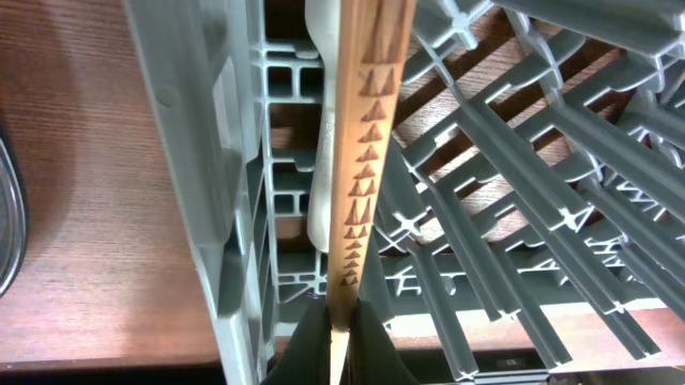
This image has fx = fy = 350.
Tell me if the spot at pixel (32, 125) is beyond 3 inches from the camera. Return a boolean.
True

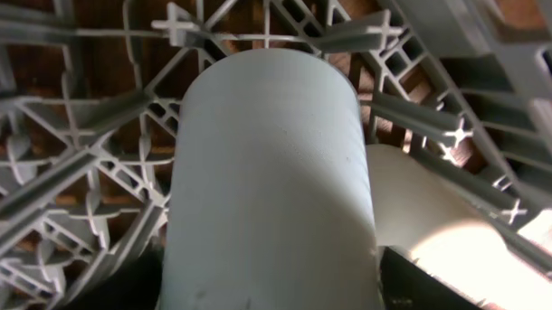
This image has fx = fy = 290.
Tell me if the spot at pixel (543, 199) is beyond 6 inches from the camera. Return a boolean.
True

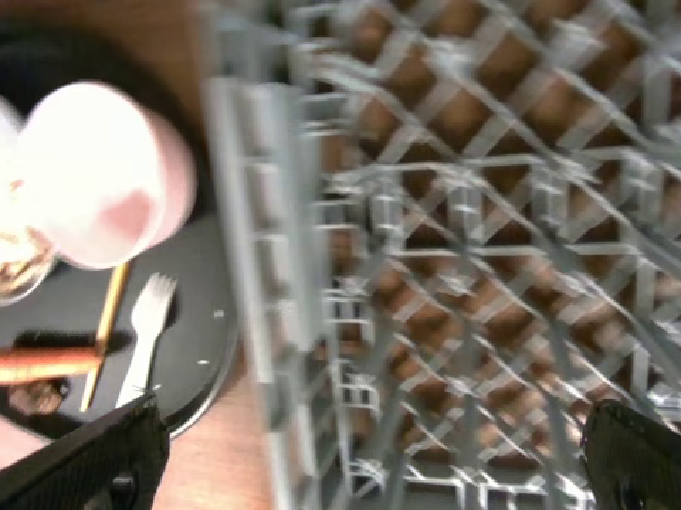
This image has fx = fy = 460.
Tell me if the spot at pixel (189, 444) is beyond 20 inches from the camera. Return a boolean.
False

